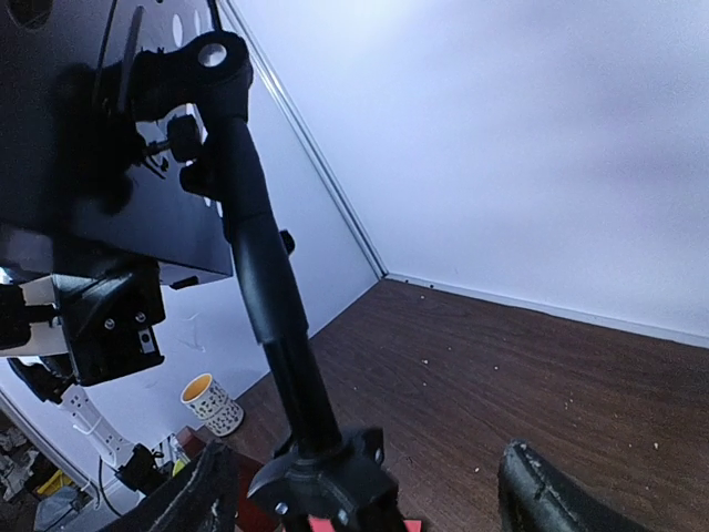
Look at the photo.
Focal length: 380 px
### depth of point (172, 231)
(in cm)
The depth is 17.4 centimeters.

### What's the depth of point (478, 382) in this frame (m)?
It's roughly 0.543 meters from the lens.

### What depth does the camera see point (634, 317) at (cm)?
Around 46.2 centimeters.

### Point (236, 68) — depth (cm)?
It's roughly 13.5 centimeters from the lens.

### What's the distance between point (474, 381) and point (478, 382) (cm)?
About 0.6 centimeters.

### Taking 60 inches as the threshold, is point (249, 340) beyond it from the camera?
No.

